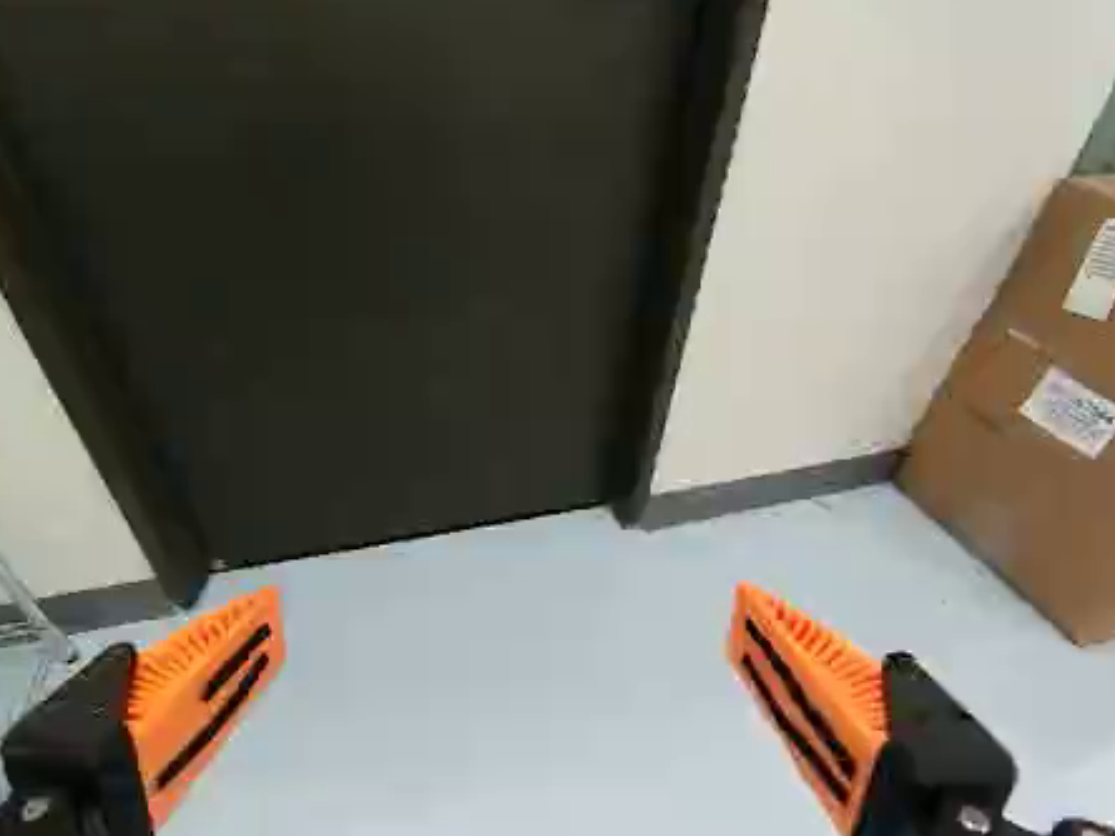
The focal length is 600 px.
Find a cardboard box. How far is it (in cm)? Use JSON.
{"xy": [1038, 505], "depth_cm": 114.4}
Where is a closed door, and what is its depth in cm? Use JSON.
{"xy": [320, 214], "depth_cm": 86.1}
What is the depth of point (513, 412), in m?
1.158
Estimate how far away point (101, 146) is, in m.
0.753
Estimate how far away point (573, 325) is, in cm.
107.0
